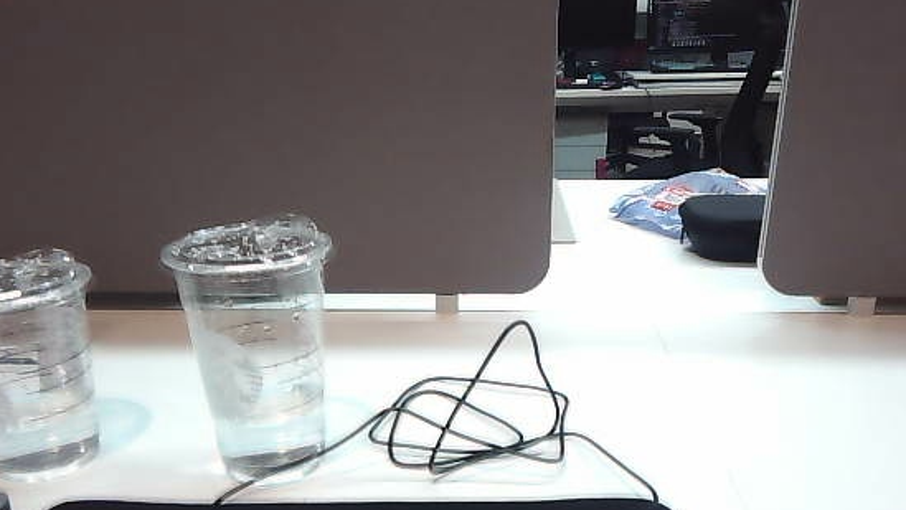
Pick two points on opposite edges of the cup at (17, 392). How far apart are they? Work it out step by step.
True size ≈ 13.9 cm
Edges: (10, 258), (22, 478)
Size in the image = sqrt((22 - 10)^2 + (478 - 258)^2) = 220 px
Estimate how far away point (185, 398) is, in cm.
57.6
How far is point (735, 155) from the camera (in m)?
3.138
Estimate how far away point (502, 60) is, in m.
0.642
